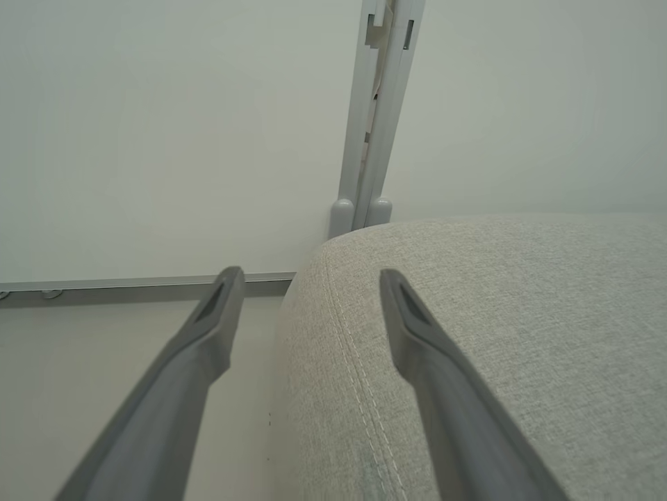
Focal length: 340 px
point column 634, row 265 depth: 27.4 cm.
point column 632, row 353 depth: 20.0 cm.
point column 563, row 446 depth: 15.9 cm.
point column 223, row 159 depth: 50.7 cm.
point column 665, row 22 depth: 53.0 cm.
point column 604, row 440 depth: 16.0 cm.
